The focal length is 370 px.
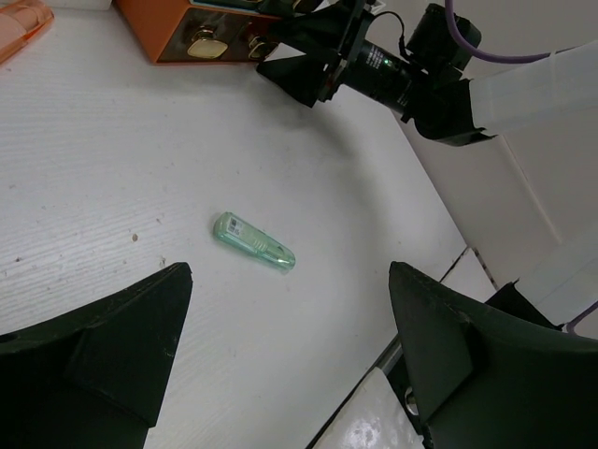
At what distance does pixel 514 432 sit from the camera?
6.6 cm

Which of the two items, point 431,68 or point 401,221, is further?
point 401,221

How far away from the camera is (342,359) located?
1.160 ft

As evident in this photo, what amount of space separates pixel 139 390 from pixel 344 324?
0.292 m

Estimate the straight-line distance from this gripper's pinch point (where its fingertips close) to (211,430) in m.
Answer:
0.164

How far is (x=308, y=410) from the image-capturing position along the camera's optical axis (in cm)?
30.5

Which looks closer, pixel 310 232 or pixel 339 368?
pixel 339 368

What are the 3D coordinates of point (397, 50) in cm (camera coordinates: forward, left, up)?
(66.9, -17.7, 33.0)

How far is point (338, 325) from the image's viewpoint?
0.370 meters

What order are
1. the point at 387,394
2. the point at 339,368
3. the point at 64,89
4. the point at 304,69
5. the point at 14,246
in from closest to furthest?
the point at 14,246 < the point at 64,89 < the point at 339,368 < the point at 387,394 < the point at 304,69

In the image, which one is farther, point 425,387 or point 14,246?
point 14,246

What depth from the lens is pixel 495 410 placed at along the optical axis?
68 millimetres

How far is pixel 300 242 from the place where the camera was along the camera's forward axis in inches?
15.00

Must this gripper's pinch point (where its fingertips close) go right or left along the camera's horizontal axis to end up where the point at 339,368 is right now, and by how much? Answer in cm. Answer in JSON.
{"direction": "right", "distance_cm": 4.2}

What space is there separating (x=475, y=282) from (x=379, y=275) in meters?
0.274

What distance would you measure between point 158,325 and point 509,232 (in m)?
0.676

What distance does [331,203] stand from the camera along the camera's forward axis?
0.447 meters

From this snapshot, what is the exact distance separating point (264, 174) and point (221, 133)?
2.36 inches

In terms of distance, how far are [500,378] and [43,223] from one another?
0.260 m

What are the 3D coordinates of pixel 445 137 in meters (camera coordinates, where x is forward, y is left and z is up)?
(0.406, -0.160, 0.103)

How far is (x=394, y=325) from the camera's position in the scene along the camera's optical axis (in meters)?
0.431

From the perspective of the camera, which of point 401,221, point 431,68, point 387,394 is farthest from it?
point 401,221

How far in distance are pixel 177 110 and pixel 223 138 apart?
51 millimetres

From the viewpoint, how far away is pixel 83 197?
0.826 feet

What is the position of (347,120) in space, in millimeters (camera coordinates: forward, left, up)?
(561, -70, 168)

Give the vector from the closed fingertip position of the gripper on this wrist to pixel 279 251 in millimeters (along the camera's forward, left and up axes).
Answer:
(195, 15, -4)

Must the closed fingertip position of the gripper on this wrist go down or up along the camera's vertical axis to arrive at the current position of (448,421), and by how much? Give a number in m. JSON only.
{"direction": "down", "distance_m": 0.031}
